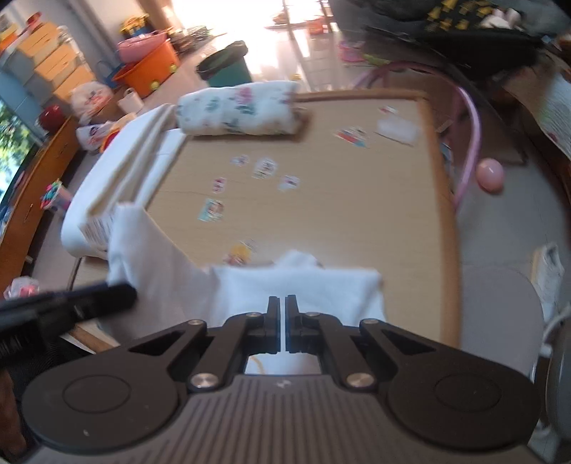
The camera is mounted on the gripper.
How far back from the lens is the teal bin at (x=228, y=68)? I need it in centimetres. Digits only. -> 98.7
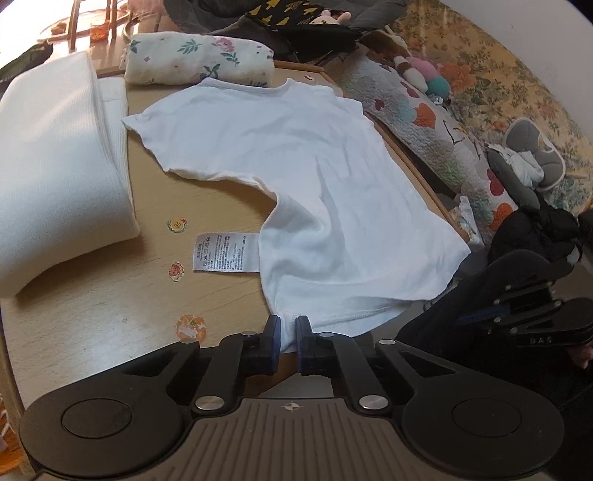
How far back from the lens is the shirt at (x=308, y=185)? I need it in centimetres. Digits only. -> 23.9
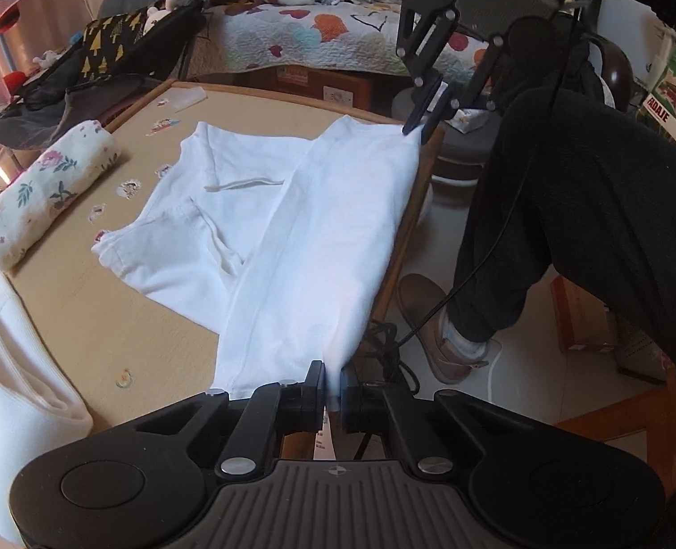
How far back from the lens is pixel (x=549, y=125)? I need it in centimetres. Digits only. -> 25.8
